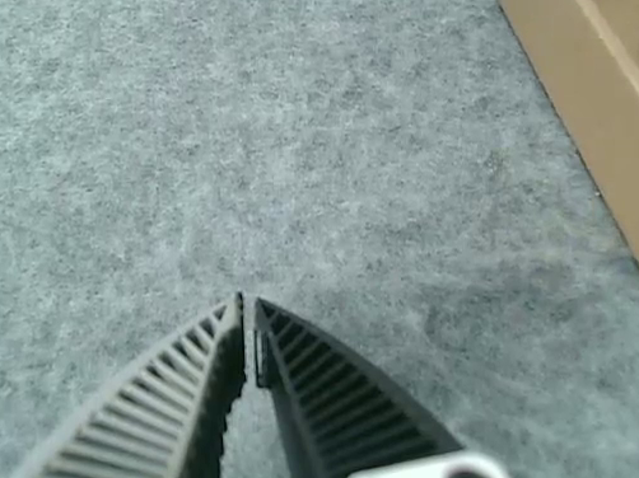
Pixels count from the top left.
Looking through the camera, the box at column 595, row 103 is about 206 millimeters away.
Comparing point column 167, row 192 and point column 413, row 459, the more distant object is point column 167, row 192.
The vector from point column 167, row 192 to the box at column 595, row 103 has a length of 159 millimeters.
A straight line from point column 429, row 244 to point column 239, row 444 would be 91 millimeters long.
In this image, the depth of point column 537, row 280 is roughly 198 millimeters.
The distance separating point column 363, row 163 and point column 537, row 280 is roughly 74 millimeters.
Point column 429, row 244 lies at roughly 202 millimeters from the camera.
